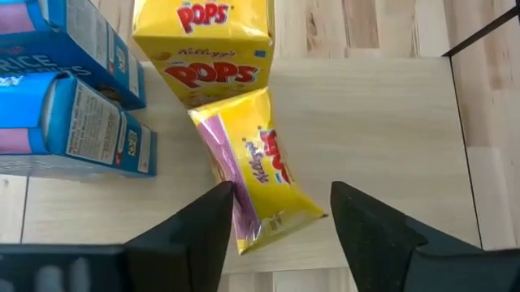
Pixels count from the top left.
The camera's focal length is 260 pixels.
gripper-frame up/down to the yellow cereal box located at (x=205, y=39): 6.2 centimeters up.
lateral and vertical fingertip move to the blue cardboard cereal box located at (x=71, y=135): 10.0 centimeters left, then 1.9 centimeters up.
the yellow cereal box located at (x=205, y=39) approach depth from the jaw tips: 4.2 centimeters.
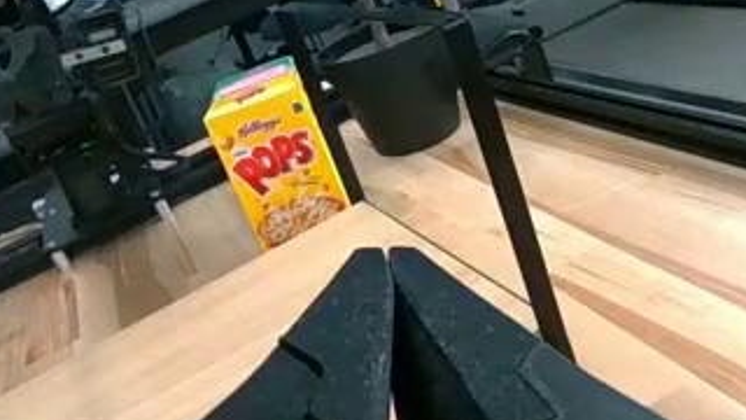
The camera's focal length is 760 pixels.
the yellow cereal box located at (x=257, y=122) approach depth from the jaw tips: 40.3 centimeters.
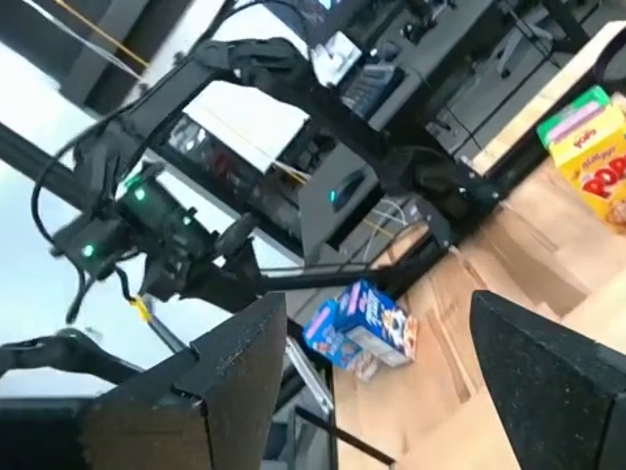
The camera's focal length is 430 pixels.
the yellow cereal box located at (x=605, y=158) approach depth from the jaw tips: 31.4 centimeters.
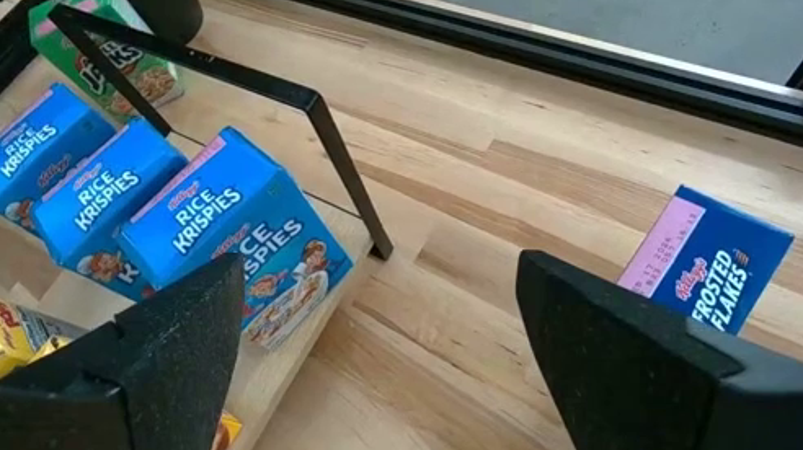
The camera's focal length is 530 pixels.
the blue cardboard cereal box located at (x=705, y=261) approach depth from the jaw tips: 8.7 centimeters.
